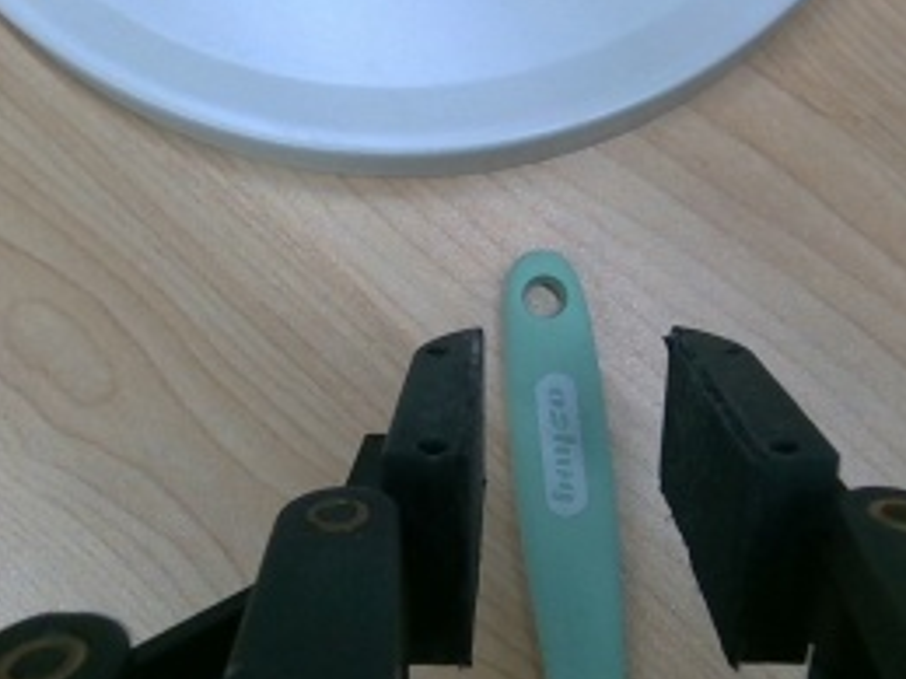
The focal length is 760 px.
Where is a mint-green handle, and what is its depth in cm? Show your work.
Position in the image: (554, 376)
Edges: (522, 513), (613, 503)
Apparent size = √((613 - 522)² + (513 - 503)²) = 92 px
Actual size ≈ 1.6 cm
Depth = focal length × actual size / apparent size = 760 × 1.6 / 92 = 13.2 cm
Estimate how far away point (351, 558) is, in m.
0.062
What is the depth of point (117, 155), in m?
0.141
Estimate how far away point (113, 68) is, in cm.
13.2
